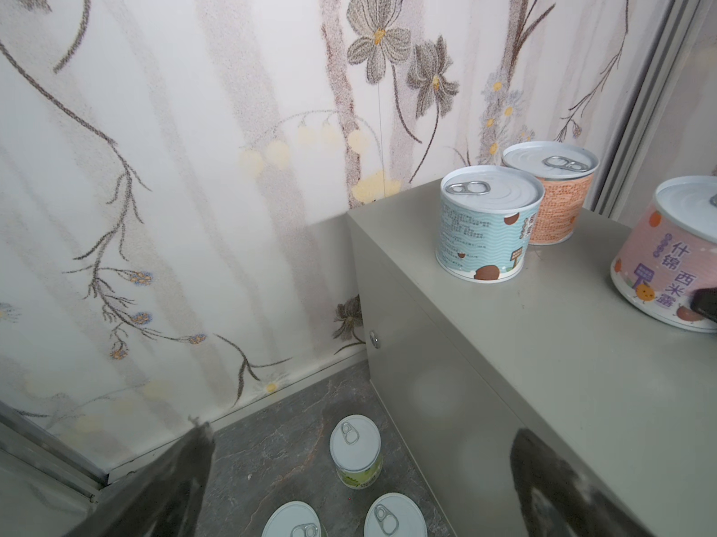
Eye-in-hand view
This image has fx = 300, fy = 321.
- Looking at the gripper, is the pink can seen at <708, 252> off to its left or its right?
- right
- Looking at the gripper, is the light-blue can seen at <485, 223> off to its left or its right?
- right
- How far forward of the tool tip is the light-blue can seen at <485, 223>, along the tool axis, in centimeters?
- about 14.2 centimeters
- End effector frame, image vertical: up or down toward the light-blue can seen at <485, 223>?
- up
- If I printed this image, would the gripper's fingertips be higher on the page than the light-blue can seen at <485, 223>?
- no
